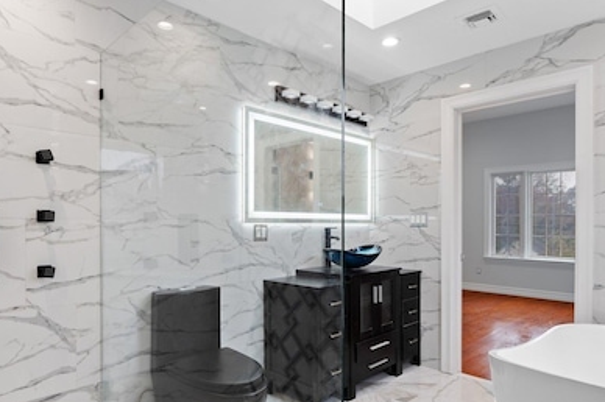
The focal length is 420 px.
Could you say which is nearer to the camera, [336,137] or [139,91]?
[336,137]

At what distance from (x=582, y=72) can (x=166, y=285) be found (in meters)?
2.89

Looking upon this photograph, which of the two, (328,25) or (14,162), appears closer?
(328,25)

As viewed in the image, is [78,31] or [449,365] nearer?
[78,31]

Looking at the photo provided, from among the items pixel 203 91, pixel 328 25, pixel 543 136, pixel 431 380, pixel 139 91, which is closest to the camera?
pixel 328 25

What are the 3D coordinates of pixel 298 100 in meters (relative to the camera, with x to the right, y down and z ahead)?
(-0.01, -0.33, 1.39)

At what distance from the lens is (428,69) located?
356 cm

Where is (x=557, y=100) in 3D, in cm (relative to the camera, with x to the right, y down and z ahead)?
(325, -127, 539)

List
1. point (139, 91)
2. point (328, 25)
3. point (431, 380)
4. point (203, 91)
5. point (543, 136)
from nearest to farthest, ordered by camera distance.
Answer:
point (328, 25) → point (203, 91) → point (139, 91) → point (431, 380) → point (543, 136)

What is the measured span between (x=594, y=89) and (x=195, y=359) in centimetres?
290

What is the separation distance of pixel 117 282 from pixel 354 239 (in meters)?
1.20

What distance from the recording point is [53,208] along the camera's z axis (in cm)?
207

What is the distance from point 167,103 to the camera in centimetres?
189

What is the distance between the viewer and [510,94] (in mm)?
3098

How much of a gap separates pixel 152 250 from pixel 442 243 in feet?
7.69

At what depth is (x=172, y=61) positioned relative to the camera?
187cm

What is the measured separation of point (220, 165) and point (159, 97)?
0.58 m

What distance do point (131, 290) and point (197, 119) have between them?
35.7 inches

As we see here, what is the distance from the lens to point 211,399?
1612 mm

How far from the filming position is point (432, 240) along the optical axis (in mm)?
3466

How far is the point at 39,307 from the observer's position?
6.58 ft

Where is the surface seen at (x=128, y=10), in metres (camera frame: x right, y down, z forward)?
(-0.97, -1.06, 2.40)

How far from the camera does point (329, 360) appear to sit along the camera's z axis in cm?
134
